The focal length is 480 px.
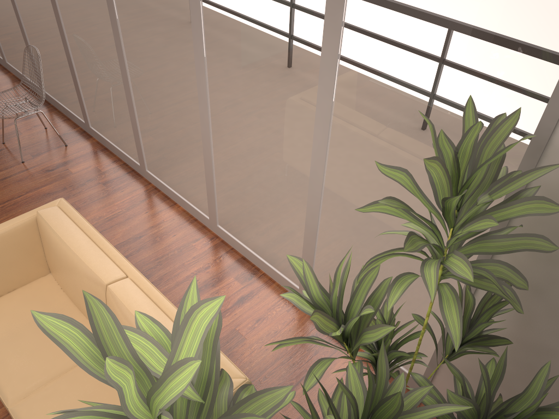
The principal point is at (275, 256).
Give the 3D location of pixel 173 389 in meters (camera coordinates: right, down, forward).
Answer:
(-0.16, 0.21, 0.77)

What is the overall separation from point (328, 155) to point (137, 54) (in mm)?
1849

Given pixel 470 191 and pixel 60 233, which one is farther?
pixel 60 233

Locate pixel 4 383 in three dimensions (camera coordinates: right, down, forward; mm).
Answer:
(-1415, 665, 2512)

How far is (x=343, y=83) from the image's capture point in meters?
2.24

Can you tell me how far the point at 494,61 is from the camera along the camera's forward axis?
1.70 metres

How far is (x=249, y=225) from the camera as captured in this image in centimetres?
351

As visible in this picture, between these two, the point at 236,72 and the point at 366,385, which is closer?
the point at 236,72

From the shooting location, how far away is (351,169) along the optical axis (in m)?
2.48

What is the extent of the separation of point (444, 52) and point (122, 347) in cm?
160

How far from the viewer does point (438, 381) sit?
9.20ft

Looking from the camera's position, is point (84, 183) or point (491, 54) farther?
point (84, 183)

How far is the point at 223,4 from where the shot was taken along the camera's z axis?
258 centimetres

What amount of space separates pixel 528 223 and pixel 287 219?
1525 mm

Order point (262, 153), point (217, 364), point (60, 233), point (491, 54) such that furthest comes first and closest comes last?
point (262, 153)
point (60, 233)
point (491, 54)
point (217, 364)

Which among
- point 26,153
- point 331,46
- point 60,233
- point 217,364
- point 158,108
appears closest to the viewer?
point 217,364

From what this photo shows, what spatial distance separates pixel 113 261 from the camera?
264 centimetres

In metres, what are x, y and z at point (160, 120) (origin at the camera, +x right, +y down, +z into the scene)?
(-0.90, -1.05, 3.74)

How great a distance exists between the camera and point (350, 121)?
2.33 m

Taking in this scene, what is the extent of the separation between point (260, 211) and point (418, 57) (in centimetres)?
163

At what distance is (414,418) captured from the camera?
1.39 metres

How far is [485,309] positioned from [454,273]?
532 millimetres

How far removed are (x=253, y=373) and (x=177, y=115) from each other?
191cm
